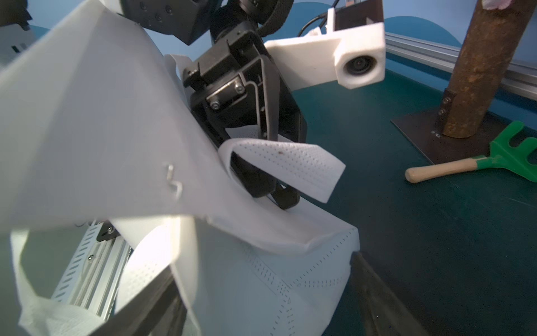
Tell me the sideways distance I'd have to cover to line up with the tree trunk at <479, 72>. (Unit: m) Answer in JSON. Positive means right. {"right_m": 0.281}
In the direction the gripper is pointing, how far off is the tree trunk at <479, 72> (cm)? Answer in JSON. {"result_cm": 21.8}
